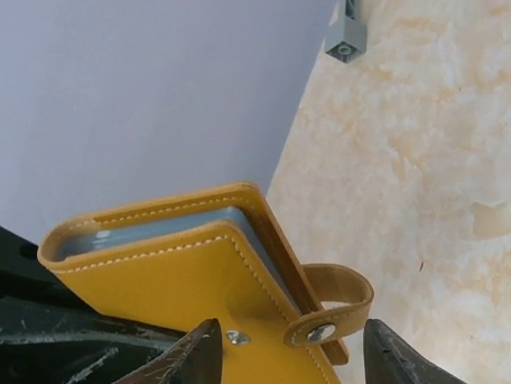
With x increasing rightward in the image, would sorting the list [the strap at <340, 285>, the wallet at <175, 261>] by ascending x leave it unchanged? No.
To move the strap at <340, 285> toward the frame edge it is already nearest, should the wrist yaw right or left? Left.
